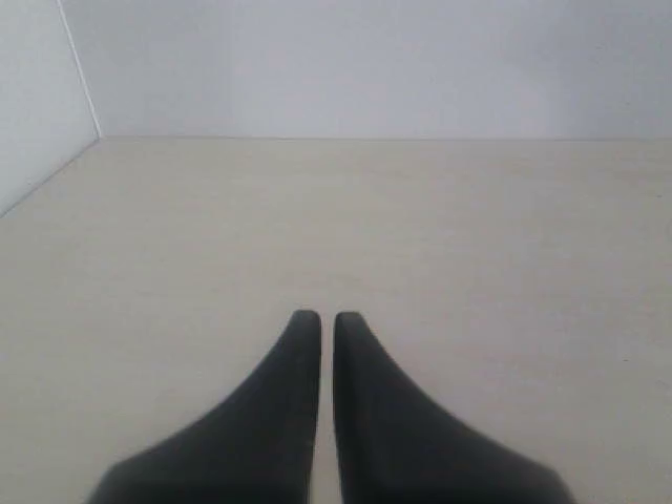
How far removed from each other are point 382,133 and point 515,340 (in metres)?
0.351

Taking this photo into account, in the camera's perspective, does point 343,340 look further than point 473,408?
No

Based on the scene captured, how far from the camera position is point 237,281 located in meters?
0.437

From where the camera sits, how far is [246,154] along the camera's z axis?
648 mm

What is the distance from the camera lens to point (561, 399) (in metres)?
0.323

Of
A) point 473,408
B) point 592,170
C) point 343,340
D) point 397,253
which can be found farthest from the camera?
point 592,170

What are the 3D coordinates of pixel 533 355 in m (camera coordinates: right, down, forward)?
(0.136, 0.086, 0.354)

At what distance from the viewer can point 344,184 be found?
571 mm

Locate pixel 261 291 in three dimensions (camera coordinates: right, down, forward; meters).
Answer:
(-0.059, 0.052, 0.425)

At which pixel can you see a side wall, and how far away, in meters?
[37,96], 0.610 meters

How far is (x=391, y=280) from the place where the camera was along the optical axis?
42.8 cm

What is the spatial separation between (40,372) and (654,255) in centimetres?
48.6

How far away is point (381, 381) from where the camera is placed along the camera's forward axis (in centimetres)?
8.4

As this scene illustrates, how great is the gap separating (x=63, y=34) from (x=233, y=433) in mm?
709

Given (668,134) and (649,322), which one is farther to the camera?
(668,134)

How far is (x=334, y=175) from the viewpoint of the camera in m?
0.589

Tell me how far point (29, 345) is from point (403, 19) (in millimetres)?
466

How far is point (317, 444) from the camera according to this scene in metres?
0.304
